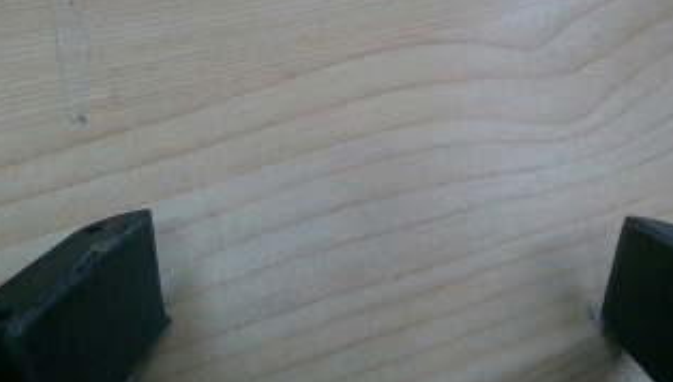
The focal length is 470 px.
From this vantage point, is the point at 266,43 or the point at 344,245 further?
the point at 266,43

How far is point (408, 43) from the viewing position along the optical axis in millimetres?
133

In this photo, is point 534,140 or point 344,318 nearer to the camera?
point 344,318

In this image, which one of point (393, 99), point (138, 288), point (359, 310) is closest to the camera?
point (138, 288)

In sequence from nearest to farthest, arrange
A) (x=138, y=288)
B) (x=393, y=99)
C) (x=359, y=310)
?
(x=138, y=288) → (x=359, y=310) → (x=393, y=99)

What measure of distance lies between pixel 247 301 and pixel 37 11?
11.0 cm

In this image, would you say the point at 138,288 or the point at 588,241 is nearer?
the point at 138,288

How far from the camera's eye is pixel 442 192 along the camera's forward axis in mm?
111

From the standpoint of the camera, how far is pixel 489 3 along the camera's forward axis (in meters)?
0.140

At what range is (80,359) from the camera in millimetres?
64

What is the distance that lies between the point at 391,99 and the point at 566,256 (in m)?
0.058

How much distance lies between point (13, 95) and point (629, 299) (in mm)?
151

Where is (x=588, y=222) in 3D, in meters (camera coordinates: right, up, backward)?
(0.059, -0.007, -0.107)

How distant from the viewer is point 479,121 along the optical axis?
12.1cm

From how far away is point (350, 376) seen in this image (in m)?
0.092

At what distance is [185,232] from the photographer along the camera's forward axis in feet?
0.349

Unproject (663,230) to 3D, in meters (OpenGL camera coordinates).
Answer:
(0.054, -0.007, -0.075)

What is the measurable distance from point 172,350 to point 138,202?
0.036 meters

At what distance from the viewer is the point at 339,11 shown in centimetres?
13.9

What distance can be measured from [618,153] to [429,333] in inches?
2.66

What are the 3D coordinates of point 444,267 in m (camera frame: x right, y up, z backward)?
(0.024, -0.017, -0.102)

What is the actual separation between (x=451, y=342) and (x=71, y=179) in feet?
0.316

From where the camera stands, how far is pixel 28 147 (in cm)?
11.7
